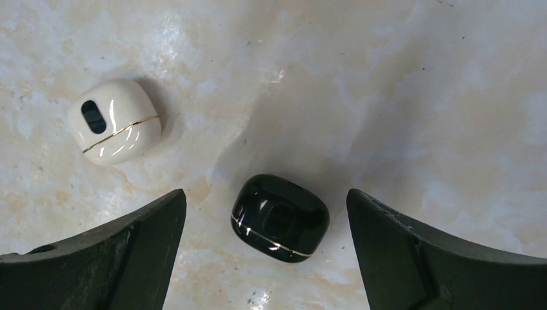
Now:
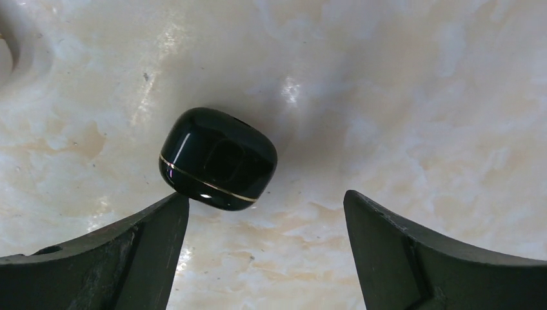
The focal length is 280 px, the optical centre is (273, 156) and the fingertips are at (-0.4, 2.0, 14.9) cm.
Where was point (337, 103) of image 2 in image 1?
[410, 167]
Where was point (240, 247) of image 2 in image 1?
[313, 299]
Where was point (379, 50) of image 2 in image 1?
[456, 119]
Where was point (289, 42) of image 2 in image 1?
[364, 114]
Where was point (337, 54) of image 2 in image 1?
[411, 123]
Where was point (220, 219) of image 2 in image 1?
[297, 268]
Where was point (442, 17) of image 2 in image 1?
[527, 86]
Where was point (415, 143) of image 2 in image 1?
[507, 212]
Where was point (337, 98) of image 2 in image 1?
[410, 162]
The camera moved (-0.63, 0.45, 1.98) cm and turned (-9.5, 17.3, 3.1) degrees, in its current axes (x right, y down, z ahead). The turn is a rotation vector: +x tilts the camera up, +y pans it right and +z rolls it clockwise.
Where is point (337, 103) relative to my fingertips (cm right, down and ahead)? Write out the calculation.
In image 1: (410, 167)
Lens distortion: small, but there's too little parallax to triangulate reliably
Estimated depth ~ 14.4 cm
Right of the camera = (x - centre x) * depth / focal length = (337 - 273) * 14.4 / 280 = 3.3 cm
Down from the camera = (y - centre y) * depth / focal length = (103 - 156) * 14.4 / 280 = -2.7 cm
Offset = (right, down, depth) - fingertips = (3.3, -2.7, 14.4) - (-0.4, 2.0, 14.9) = (3.7, -4.7, -0.5) cm
Between the fingers? no
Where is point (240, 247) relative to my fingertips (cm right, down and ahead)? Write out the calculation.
In image 1: (313, 299)
Lens distortion: small
With the camera's turn undone = (313, 299) rotated by (9.5, -17.3, -3.1) degrees = (234, 244)
Parallax in x = 234 - 240 = -6 px, too small to triangulate
Estimated depth ~ 18.0 cm
Right of the camera = (x - centre x) * depth / focal length = (240 - 273) * 18.0 / 280 = -2.1 cm
Down from the camera = (y - centre y) * depth / focal length = (247 - 156) * 18.0 / 280 = 5.8 cm
Offset = (right, down, depth) - fingertips = (-2.1, 5.8, 18.0) - (-0.4, 2.0, 14.9) = (-1.7, 3.8, 3.1) cm
Between the fingers? no
